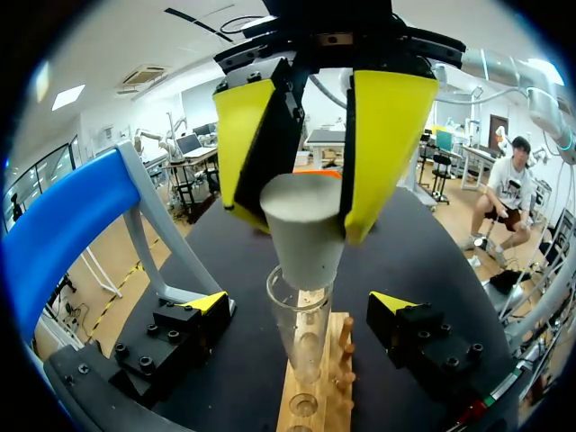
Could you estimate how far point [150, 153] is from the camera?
about 3648 mm
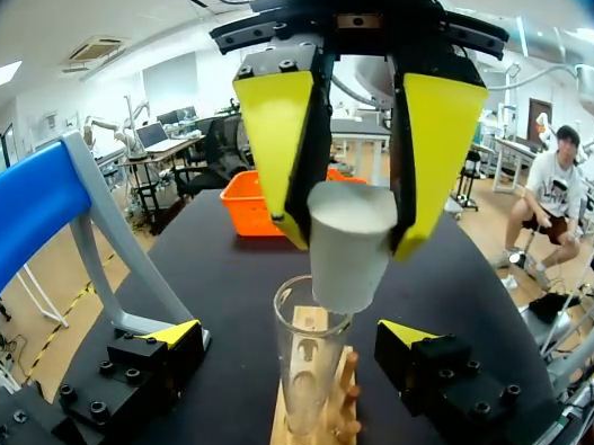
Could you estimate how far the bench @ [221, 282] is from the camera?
about 354 mm
